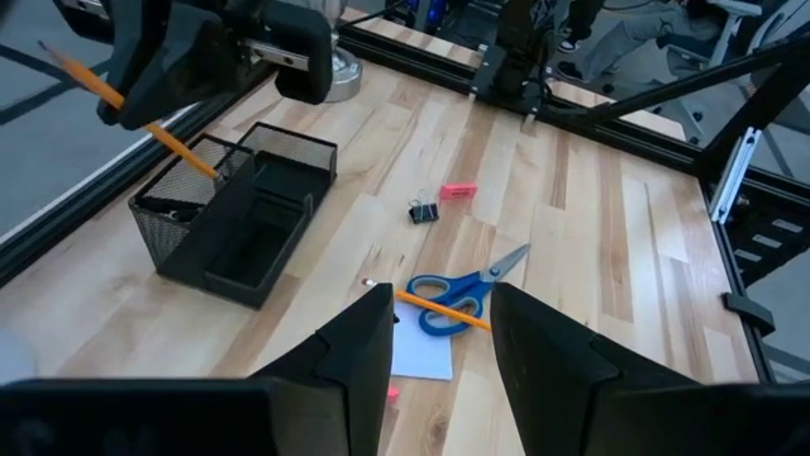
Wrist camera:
The separation between the fingertips and the scissors measures 33.5 centimetres.
The lateral shift required before the jaws line up with the black organizer @ (223,228) is 18.3 centimetres left.
Measured along the approach axis, the fingertips are short of the black organizer @ (223,228) by 26.2 centimetres.
